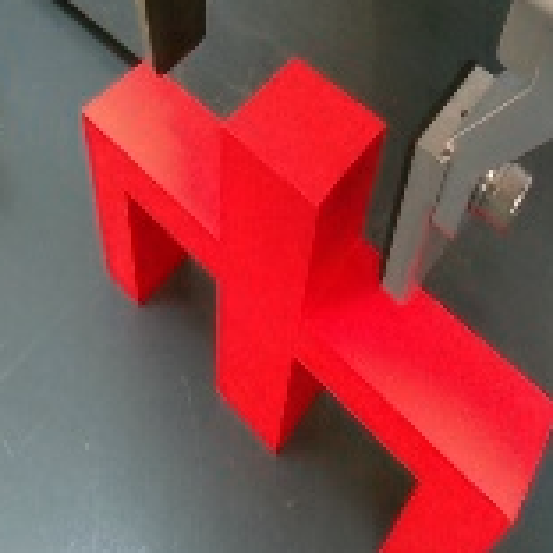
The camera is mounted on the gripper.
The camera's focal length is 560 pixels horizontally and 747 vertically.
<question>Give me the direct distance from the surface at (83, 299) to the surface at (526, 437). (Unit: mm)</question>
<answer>167</answer>
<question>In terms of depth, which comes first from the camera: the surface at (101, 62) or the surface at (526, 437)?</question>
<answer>surface at (526, 437)</answer>
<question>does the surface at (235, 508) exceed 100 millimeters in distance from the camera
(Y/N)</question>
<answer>Y</answer>
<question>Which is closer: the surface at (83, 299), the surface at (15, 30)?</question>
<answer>surface at (83, 299)</answer>
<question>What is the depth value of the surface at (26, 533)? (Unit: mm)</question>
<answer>180</answer>
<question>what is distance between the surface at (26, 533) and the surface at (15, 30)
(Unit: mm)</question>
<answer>218</answer>
